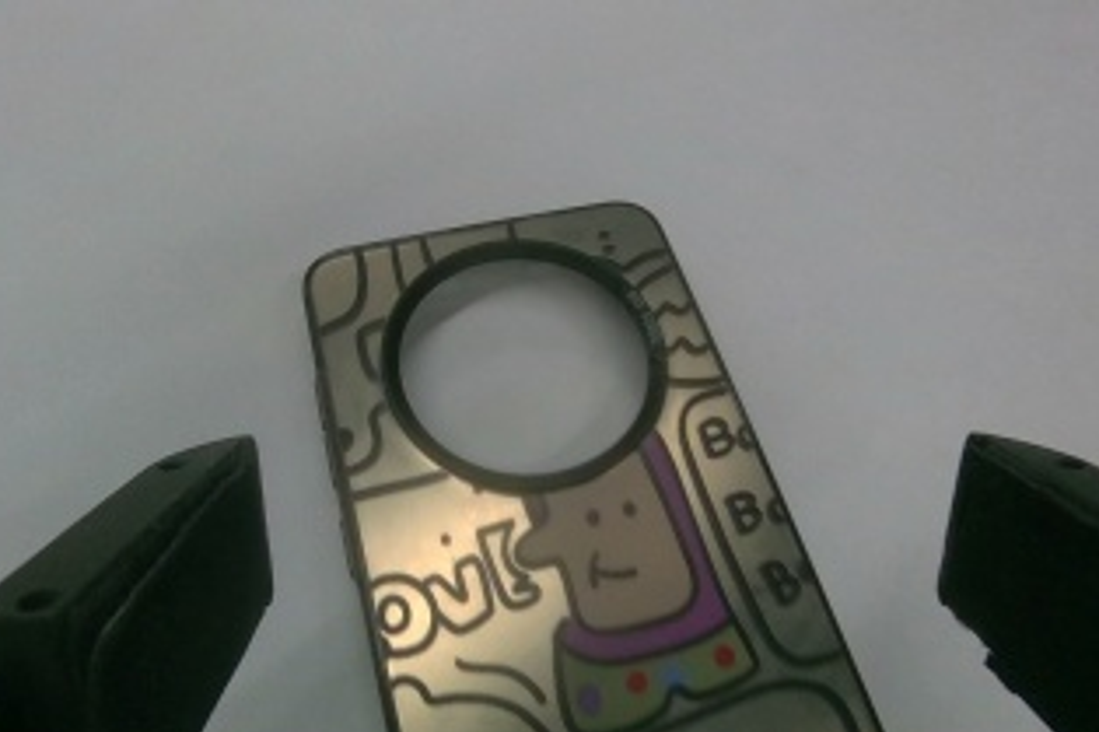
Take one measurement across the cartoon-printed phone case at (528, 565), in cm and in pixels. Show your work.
Real size ≈ 7.9 cm
Edges: (367, 602), (787, 508)
Size in the image = √((787 − 367)² + (602 − 508)²) = 430 px
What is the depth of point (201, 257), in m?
0.172
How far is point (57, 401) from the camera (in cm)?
15.5
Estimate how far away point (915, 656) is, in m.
0.146
